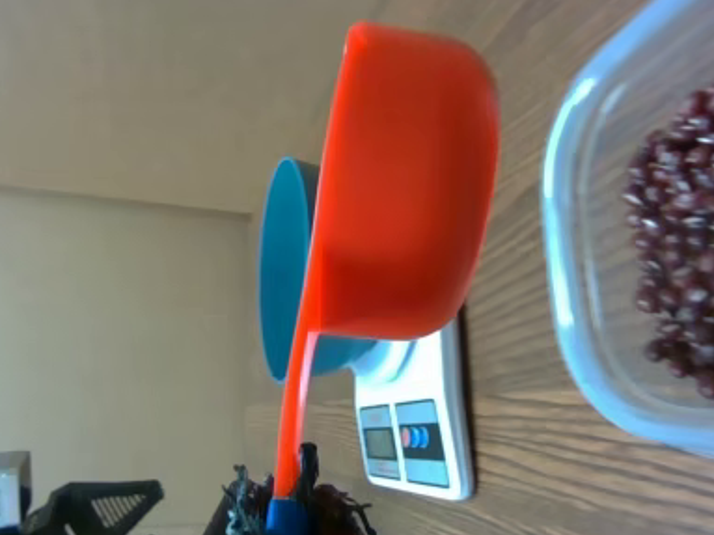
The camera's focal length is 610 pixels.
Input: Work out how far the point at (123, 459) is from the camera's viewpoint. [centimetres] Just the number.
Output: 108.7
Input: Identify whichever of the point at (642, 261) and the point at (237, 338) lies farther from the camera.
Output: point at (237, 338)
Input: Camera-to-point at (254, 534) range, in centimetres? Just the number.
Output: 7.0
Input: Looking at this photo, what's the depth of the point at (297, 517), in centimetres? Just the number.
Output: 7.6
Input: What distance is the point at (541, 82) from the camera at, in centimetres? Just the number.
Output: 34.2
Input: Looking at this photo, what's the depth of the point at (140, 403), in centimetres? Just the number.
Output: 111.2
